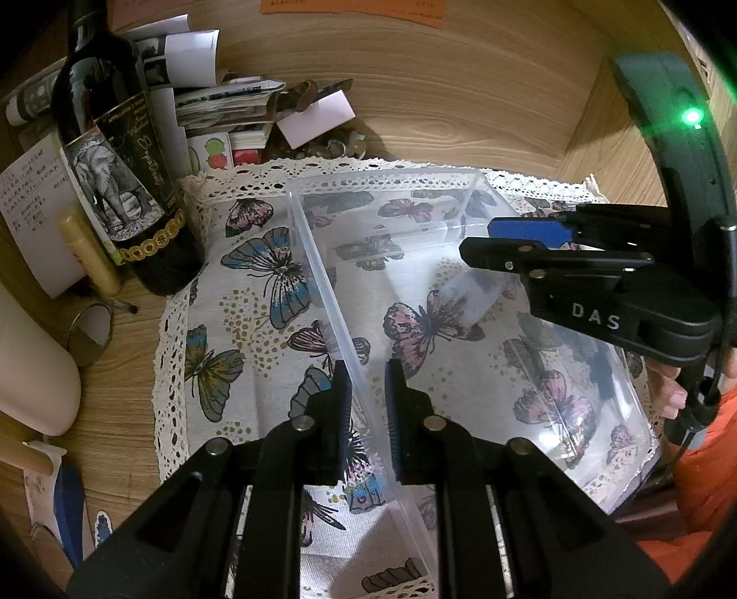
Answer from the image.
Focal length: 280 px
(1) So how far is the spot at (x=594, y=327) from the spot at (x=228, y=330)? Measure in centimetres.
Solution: It comes to 20.9 cm.
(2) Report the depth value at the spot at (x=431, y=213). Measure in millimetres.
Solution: About 231 mm from the camera.
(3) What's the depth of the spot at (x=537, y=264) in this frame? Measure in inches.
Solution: Depth: 4.2 in.
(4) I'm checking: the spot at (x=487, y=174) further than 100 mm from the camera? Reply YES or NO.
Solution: YES.
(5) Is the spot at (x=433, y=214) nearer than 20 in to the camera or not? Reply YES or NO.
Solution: YES.
